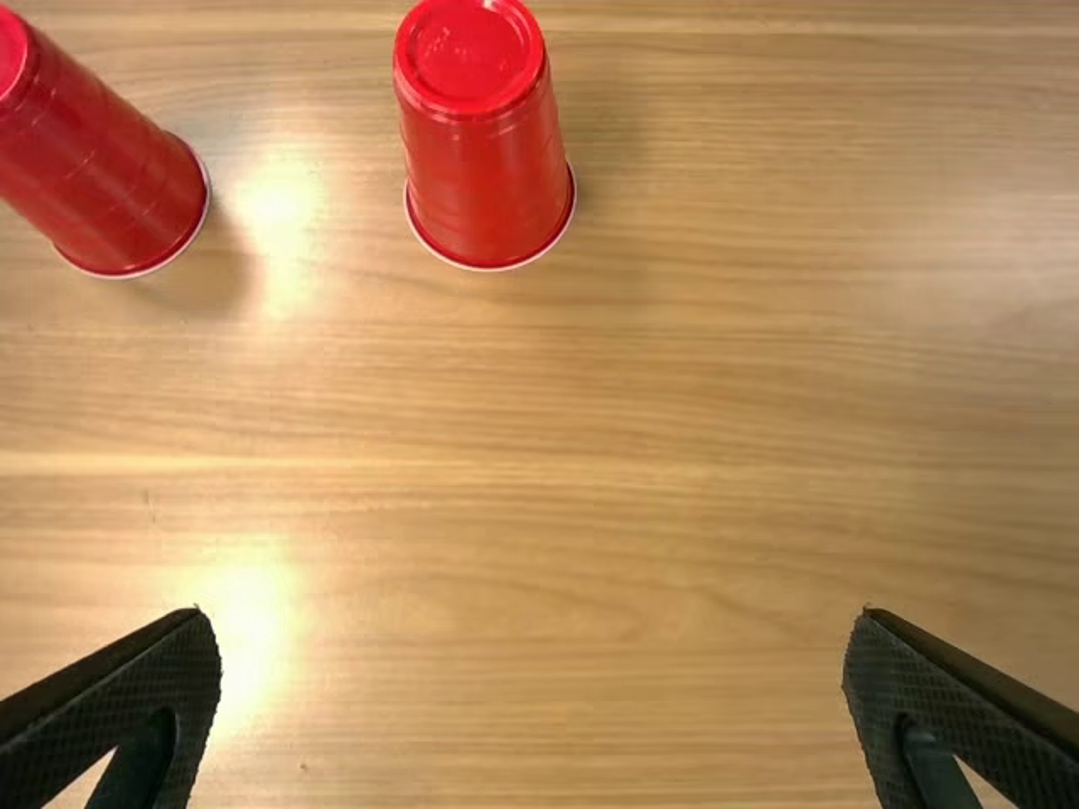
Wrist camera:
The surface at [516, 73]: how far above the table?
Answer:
~0.11 m.
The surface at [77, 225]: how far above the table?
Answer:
~0.04 m.
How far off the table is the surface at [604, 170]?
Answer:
~0.00 m.
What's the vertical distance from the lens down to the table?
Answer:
~0.34 m.
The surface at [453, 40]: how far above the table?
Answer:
~0.11 m.
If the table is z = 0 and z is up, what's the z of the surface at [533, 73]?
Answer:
~0.11 m.
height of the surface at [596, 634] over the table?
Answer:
~0.00 m.
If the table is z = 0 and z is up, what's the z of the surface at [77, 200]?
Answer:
~0.06 m.
